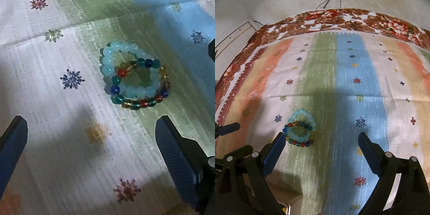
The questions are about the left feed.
Is pixel (49,93) located more distant from the camera compared to pixel (84,28)? Return a boolean.
Answer:
False
Depth of pixel (150,77) from the viewer, in millimeters? Tell me briefly.
Answer:
It's 226 mm away.
How far away from the viewer does the striped cloth @ (4,31) sit, in millimeters? Tell me briefly.
Answer:
Maybe 210 mm.
Report the depth value at pixel (41,101). Give it in millimeters. Tell me briefly.
Answer:
It's roughly 192 mm from the lens.
Measure how far the striped cloth @ (4,31) and pixel (118,181) are from each other. Give it in millimeters. Tell me briefly.
Answer:
Estimated: 198 mm.
